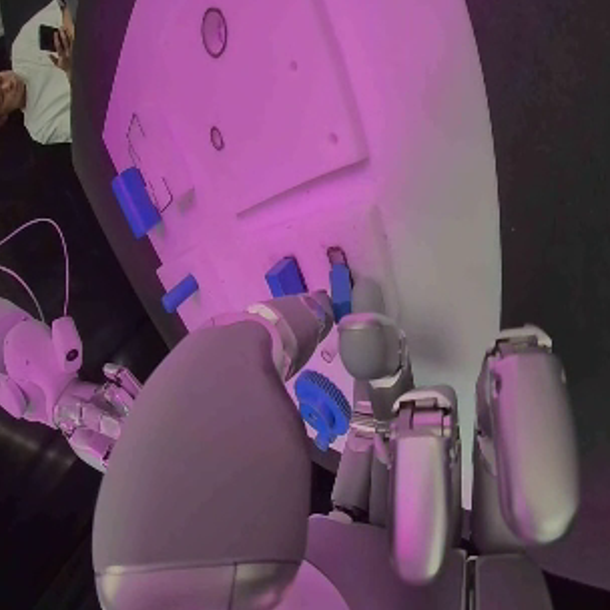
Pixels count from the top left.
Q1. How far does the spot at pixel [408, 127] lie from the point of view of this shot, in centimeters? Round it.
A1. About 10 centimeters from the camera.

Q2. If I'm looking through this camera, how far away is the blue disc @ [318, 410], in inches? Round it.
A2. 9 inches from the camera.

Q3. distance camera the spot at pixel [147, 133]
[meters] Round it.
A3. The camera is 0.19 meters from the spot at pixel [147, 133].

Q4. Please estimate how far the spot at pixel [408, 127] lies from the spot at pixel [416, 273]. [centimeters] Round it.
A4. My estimate is 6 centimeters.

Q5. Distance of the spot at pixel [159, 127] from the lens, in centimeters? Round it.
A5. About 19 centimeters.

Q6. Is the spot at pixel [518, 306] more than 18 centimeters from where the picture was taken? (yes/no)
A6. no

